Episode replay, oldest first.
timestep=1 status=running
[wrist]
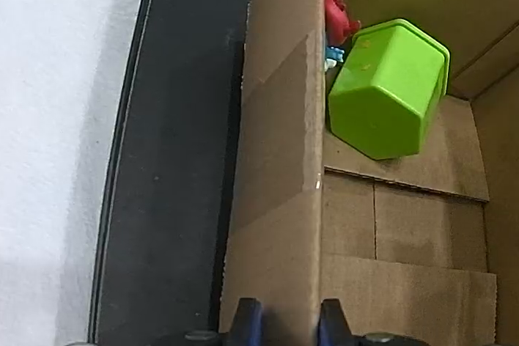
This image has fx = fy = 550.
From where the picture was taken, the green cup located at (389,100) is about 24.4 centimeters away.
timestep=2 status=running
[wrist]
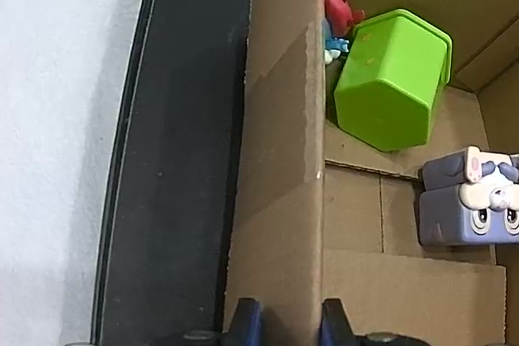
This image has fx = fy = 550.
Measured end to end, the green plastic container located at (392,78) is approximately 7.1 centimeters.
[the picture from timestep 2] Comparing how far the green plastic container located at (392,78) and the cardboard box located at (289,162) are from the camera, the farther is the green plastic container.
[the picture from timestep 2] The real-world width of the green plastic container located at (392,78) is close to 4.8 centimeters.
